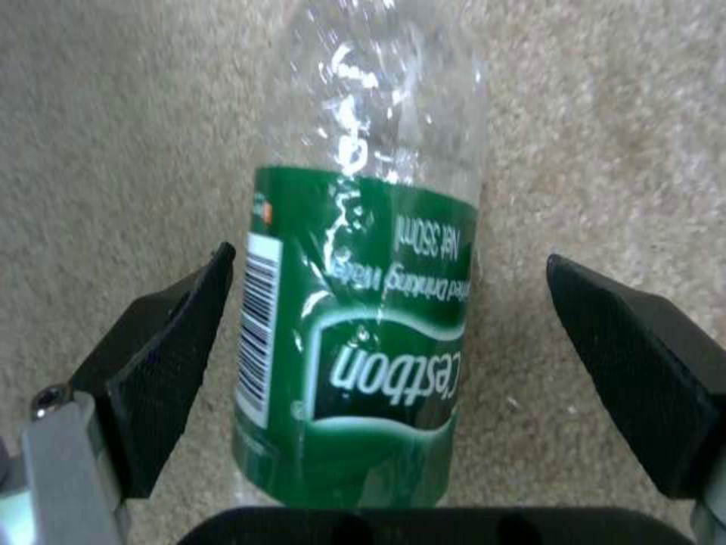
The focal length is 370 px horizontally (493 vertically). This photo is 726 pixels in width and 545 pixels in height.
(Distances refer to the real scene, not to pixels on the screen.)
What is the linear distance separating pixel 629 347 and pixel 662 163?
8.2cm

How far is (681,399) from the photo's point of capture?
73 millimetres

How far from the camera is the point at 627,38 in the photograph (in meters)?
0.143

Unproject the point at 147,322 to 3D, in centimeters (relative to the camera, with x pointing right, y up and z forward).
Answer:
(-5.0, -0.9, 8.4)

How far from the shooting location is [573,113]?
0.145 metres

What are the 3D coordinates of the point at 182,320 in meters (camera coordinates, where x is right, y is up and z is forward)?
(-0.043, -0.009, 0.087)

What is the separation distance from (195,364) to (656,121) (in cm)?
17.0

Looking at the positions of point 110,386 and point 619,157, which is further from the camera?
point 619,157

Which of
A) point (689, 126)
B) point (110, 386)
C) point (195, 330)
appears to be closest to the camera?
point (110, 386)

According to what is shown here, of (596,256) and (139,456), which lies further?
(596,256)

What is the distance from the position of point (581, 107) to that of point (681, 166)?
38 mm

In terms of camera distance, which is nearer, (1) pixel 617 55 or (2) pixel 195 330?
(2) pixel 195 330

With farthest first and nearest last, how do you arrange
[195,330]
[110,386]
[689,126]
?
[689,126]
[195,330]
[110,386]

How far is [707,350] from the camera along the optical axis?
0.077 m

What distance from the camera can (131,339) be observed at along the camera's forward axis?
8.0cm

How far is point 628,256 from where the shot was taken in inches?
5.36

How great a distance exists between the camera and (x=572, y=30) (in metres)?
0.148

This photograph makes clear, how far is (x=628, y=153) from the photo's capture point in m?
0.140

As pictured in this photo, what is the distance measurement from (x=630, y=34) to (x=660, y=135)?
1.27 inches

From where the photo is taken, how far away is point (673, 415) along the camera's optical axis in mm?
75

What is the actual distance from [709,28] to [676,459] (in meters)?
0.131

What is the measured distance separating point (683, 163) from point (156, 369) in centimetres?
17.7

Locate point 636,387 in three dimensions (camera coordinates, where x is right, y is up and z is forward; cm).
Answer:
(6.2, -2.0, 8.4)
